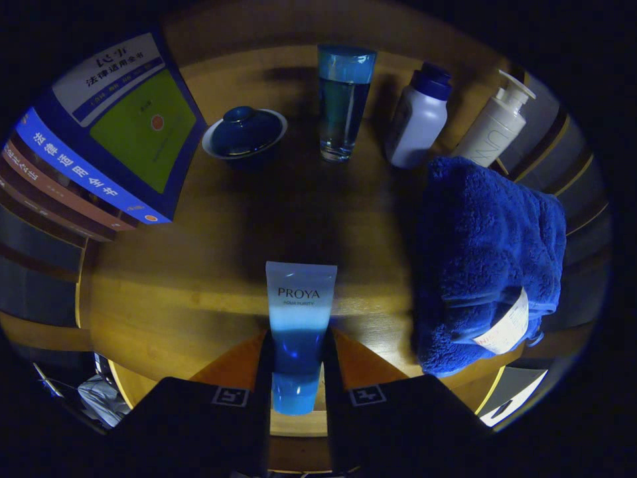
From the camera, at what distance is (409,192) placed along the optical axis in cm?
20.4

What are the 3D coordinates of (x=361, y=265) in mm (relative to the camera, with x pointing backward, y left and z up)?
(-181, -36, -25)

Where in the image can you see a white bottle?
(420,119)

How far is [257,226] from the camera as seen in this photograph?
0.617ft

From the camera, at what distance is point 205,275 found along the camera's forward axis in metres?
0.172

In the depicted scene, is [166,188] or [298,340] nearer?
[298,340]

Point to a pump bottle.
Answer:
(495, 123)

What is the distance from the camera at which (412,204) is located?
0.200 meters

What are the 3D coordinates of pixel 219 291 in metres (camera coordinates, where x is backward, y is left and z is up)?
(-0.168, 0.084, -0.051)

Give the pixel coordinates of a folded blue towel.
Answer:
[484, 259]

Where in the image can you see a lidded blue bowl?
[244,133]

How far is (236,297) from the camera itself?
16.7 centimetres

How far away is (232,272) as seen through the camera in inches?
6.86

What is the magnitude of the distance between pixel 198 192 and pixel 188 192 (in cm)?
1.3

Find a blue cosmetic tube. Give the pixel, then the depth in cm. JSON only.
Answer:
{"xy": [298, 332], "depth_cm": 11.1}

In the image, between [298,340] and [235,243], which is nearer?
[298,340]

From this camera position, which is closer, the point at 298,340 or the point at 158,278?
the point at 298,340

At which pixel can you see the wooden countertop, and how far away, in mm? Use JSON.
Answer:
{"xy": [169, 291], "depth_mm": 166}

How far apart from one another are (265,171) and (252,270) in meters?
0.113

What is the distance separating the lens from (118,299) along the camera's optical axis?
0.513 feet

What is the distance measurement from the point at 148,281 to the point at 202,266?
0.070 meters

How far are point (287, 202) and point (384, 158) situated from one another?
0.120m

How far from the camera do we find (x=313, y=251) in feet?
0.600
